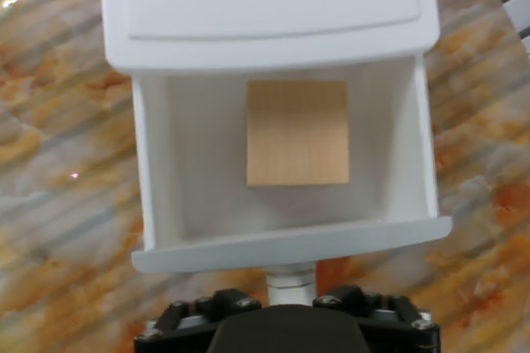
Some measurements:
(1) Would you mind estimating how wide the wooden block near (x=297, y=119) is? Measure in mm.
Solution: 59 mm
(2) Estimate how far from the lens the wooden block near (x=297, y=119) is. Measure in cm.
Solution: 27 cm
